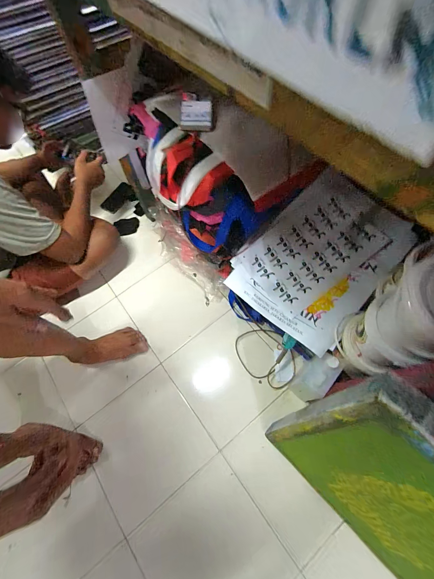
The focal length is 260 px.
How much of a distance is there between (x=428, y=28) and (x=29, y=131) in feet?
4.508

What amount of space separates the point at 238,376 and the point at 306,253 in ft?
1.375

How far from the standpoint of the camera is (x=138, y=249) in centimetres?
101.0

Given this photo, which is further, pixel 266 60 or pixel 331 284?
pixel 331 284

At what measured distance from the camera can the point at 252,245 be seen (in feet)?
2.170

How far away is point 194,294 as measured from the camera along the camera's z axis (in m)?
0.914

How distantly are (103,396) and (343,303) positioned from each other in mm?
740

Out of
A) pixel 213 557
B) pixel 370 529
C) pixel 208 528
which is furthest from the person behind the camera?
pixel 208 528

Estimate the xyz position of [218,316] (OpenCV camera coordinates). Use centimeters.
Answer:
(0.4, 9.3, 87.3)

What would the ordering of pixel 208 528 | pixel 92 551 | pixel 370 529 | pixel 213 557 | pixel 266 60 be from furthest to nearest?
pixel 208 528
pixel 213 557
pixel 92 551
pixel 370 529
pixel 266 60

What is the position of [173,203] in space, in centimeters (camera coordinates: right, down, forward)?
(-10.1, -19.9, 59.1)

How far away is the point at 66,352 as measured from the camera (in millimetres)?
701

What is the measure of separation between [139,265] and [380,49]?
3.155 ft

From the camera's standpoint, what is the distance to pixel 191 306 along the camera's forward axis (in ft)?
2.957

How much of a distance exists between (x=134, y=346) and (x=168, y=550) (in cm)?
82.7

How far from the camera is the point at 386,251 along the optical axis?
643mm

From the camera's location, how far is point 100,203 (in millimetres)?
1129

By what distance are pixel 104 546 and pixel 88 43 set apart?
1.177 meters

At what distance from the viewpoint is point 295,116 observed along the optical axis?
0.659 feet

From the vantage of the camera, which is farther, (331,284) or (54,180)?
(54,180)

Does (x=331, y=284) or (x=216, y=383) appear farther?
(x=216, y=383)

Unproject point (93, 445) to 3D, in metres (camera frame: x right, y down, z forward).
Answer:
(-0.344, 0.435, 0.711)

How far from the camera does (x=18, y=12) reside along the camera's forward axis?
0.815 meters
